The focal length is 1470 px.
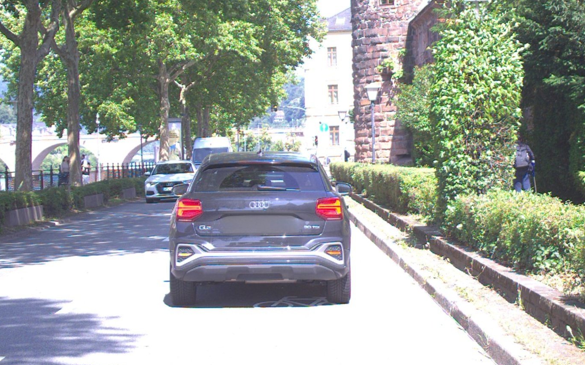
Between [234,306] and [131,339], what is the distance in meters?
2.55

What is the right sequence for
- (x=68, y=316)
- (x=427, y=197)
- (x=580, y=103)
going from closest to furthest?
(x=68, y=316)
(x=427, y=197)
(x=580, y=103)

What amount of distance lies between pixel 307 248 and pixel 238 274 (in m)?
0.68

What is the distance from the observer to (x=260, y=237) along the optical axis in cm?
1361

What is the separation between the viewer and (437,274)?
16.2 meters

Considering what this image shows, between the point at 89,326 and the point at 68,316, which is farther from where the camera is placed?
the point at 68,316

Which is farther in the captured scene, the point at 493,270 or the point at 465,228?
the point at 465,228

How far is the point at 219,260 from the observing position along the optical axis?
1357 centimetres

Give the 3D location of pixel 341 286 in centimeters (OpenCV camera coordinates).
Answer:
(47, 99, 1398)

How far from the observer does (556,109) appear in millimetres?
33272

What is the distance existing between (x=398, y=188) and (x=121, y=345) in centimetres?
2185

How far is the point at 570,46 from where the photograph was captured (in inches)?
1206

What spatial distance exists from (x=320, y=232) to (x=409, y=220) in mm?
13466

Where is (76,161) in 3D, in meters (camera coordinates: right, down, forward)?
(-9.28, -0.90, 63.37)

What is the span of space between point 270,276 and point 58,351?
9.86ft

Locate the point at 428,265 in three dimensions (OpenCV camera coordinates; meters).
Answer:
(1.63, 1.00, 17.63)

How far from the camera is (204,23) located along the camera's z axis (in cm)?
7929

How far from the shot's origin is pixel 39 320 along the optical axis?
1322 centimetres

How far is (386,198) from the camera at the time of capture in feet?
116

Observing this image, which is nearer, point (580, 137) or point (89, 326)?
point (89, 326)

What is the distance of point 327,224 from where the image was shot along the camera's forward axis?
539 inches

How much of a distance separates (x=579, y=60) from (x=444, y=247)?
10.6 m

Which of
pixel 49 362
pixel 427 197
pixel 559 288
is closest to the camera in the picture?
pixel 49 362
